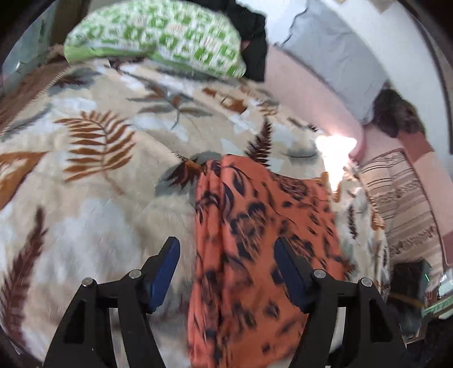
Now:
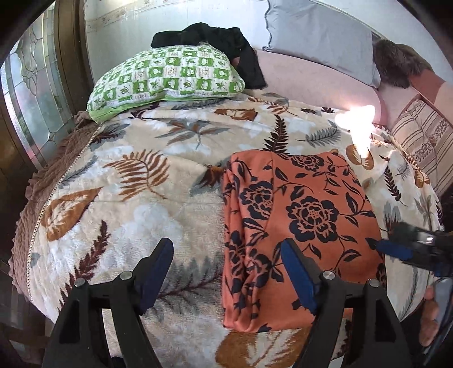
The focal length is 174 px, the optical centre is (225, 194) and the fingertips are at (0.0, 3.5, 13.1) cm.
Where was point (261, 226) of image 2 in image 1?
[245, 267]
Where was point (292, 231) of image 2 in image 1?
[273, 279]
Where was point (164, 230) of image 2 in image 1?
[118, 241]
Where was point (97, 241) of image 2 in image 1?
[31, 236]
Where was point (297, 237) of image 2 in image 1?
[277, 282]
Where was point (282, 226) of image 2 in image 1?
[265, 272]
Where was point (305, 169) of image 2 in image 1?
[291, 197]
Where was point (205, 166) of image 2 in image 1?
[180, 158]
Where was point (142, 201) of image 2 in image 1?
[92, 190]
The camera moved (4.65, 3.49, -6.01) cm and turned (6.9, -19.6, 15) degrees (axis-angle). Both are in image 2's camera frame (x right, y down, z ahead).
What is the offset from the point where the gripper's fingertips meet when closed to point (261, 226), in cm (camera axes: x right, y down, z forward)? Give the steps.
In image 1: (245, 267)
Lens distortion: small
With the camera's turn undone = (245, 267) rotated by (-6.9, 19.6, -15) degrees = (340, 287)
Shift in x = 340 - 261 = 79 px
Pixels from centre = 340 - 225 = 115 px
Depth = (focal length * move right - pixels from centre * move ahead) / shift = (174 * 4.65 - 115 * (-6.01)) / 79 = (809.1 - (-691.15)) / 79 = 1500.25 / 79 = 19.0 cm
Right of the camera = (x - centre x) * depth / focal length = (261 - 225) * 19.0 / 174 = 3.9 cm
Down from the camera = (y - centre y) * depth / focal length = (226 - 194) * 19.0 / 174 = 3.5 cm
Offset = (right, down, depth) - fingertips = (3.9, 3.5, 19.0) - (0.0, 3.5, 13.1) = (3.9, 0.0, 5.9) cm
Would closing now pinch that exact spot? no
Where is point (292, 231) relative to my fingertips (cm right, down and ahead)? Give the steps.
In image 1: (273, 279)
Lens distortion: significant, but it mostly cancels in the depth
With the camera's turn undone = (273, 279) rotated by (-6.9, 19.6, -15) degrees = (386, 299)
Shift in x = 386 - 292 = 94 px
Pixels from centre = 386 - 225 = 161 px
Depth = (focal length * move right - pixels from centre * move ahead) / shift = (174 * 4.65 - 161 * (-6.01)) / 94 = (809.1 - (-967.61)) / 94 = 1776.71 / 94 = 18.9 cm
Right of the camera ~ 7.7 cm
Down from the camera ~ 4.4 cm
Offset = (right, down, depth) - fingertips = (7.7, 4.4, 18.9) - (0.0, 3.5, 13.1) = (7.7, 0.9, 5.8) cm
Would closing now pinch that exact spot? no
